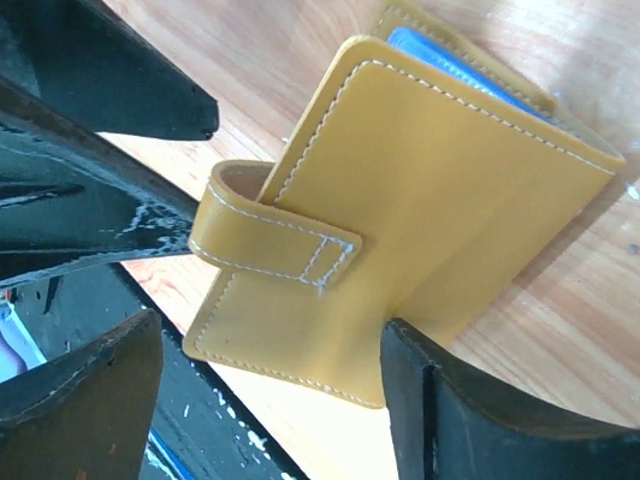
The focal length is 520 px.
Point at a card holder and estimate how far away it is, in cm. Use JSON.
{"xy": [428, 179], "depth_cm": 11.7}
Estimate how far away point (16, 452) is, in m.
0.07
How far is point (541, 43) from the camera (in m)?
0.14
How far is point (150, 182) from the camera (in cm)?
12.1
